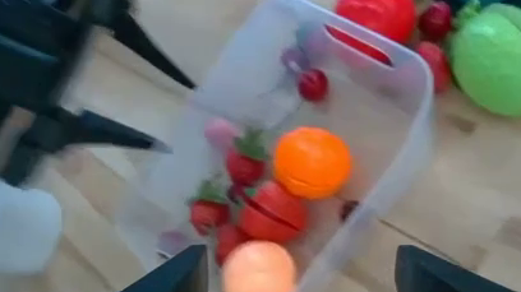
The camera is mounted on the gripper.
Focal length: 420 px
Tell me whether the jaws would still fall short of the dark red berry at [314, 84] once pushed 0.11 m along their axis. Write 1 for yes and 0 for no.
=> 1
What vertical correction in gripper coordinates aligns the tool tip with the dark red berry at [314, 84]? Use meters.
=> Up: 0.023 m.
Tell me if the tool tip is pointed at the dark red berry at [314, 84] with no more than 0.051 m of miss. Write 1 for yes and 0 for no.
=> 1
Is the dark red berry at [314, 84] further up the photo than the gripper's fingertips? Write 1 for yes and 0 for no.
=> 1.
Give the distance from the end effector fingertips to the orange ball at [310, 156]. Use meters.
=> 0.164 m.
